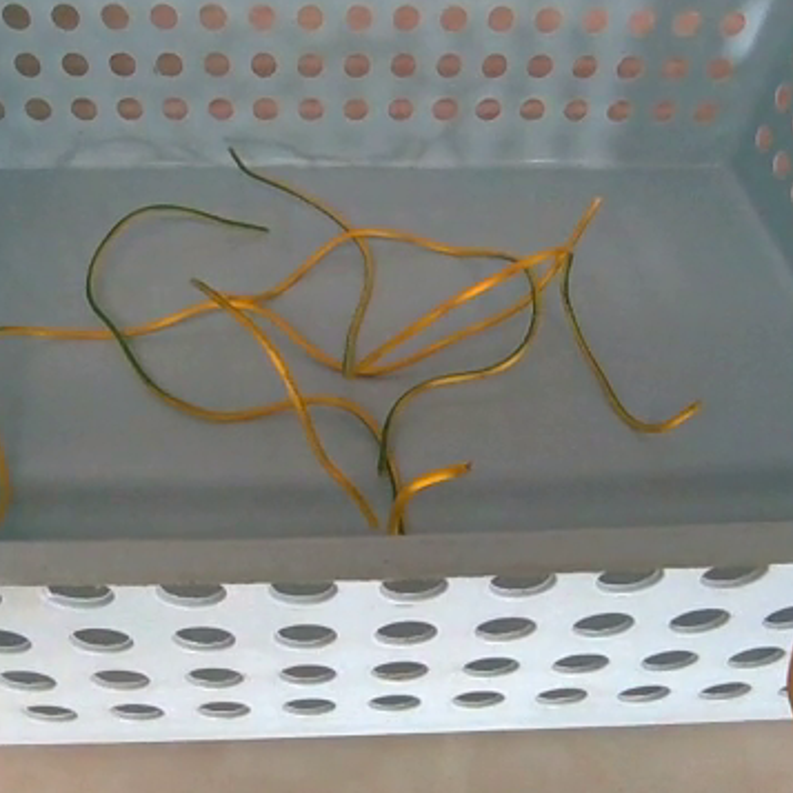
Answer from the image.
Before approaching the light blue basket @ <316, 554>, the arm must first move 0.2 in left and 0.0 in up.
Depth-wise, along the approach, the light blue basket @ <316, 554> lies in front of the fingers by 0.6 in.
